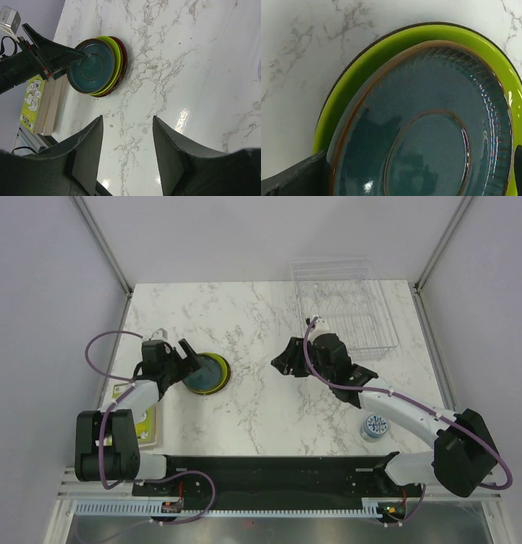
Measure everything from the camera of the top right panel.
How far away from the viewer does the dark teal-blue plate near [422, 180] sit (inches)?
6.6 in.

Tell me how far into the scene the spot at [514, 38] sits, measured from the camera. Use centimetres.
23.8 cm.

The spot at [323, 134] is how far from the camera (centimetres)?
16.0 cm.

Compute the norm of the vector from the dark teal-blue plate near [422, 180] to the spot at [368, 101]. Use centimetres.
5.8 cm.

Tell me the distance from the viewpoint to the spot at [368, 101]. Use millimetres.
140 mm.

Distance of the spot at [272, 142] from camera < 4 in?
No.

